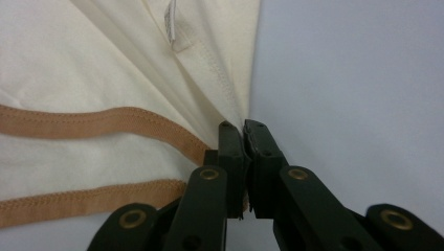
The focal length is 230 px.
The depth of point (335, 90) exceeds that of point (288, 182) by 64 mm.
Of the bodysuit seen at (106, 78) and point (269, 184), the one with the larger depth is the bodysuit seen at (106, 78).
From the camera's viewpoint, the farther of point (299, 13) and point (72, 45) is point (299, 13).
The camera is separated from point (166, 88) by 114 mm.
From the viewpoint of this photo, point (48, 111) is 99 mm away.
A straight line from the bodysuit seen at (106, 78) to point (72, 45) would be 24 mm long.
